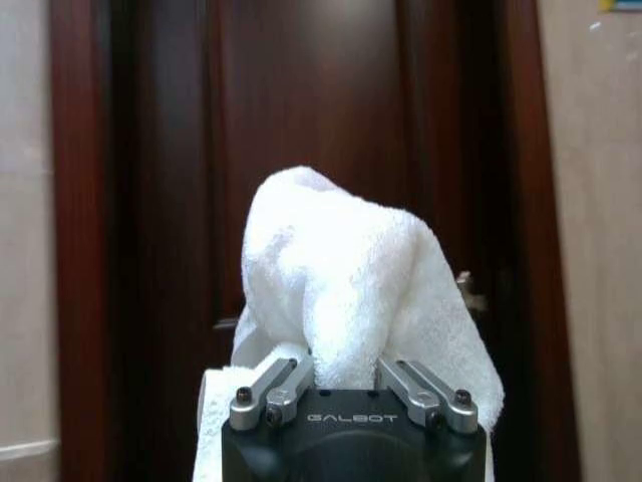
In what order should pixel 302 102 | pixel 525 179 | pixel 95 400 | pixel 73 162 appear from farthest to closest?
pixel 302 102
pixel 525 179
pixel 73 162
pixel 95 400

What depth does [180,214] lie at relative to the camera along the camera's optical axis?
69.4cm

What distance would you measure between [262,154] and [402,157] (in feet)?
1.017

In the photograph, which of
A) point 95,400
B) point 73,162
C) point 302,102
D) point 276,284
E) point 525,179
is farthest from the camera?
point 302,102

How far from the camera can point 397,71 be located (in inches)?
28.97

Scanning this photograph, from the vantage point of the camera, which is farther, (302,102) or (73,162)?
(302,102)

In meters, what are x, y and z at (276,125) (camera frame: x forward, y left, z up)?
(0.719, 0.105, 0.198)

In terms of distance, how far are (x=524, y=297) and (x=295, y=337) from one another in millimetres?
580

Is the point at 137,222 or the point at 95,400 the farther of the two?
the point at 137,222

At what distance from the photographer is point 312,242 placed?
205 mm

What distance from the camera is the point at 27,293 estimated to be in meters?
0.577

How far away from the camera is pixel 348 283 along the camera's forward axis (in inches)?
7.25

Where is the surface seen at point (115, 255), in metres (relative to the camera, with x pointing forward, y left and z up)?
(0.567, 0.362, -0.013)

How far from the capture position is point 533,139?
24.39 inches

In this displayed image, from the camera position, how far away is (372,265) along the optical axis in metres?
0.189

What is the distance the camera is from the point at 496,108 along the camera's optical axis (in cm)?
66.6

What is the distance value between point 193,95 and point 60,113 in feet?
0.775

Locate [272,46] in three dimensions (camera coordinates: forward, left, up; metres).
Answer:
(0.728, 0.115, 0.332)

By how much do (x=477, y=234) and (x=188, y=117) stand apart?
2.138 ft

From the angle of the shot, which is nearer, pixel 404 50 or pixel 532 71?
pixel 532 71

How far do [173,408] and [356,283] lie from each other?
62.6 centimetres

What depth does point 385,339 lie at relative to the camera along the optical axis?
0.188 meters

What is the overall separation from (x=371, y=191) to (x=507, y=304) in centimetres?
32.5
